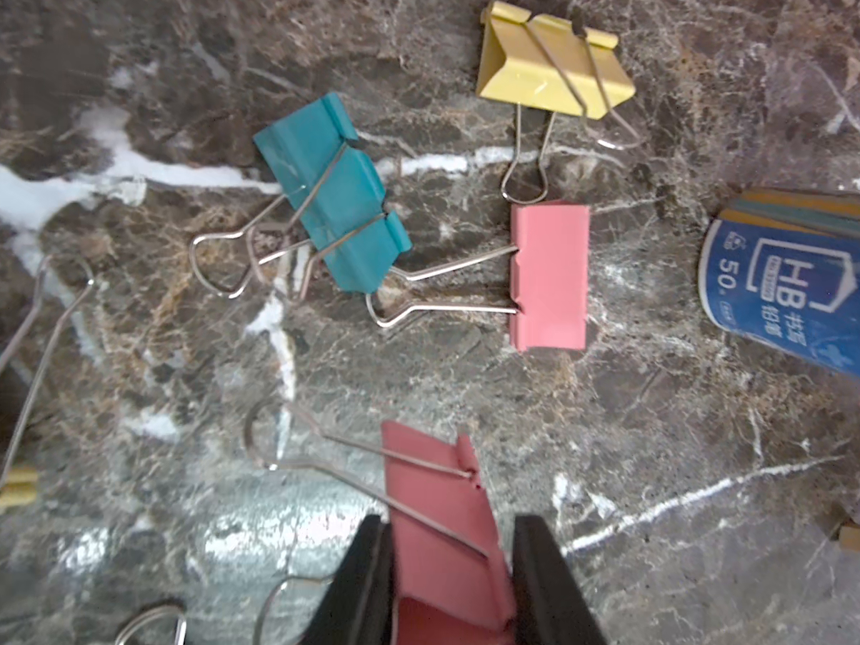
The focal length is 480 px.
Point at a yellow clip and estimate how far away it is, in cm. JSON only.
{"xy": [519, 78], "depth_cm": 15.0}
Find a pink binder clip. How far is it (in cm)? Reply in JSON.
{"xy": [548, 321], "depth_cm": 17.8}
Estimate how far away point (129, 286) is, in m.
0.14
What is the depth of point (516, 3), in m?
0.16
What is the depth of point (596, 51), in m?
0.17
